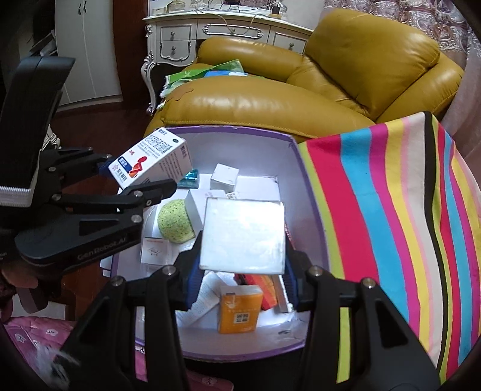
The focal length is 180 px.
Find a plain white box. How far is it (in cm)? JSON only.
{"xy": [224, 177], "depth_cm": 32.0}
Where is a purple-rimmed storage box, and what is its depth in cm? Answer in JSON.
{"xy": [259, 152], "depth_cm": 32.4}
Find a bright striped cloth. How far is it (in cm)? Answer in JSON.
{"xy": [398, 196], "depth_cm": 26.4}
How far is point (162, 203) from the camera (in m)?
0.304
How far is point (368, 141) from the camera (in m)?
0.267
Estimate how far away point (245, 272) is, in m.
0.082
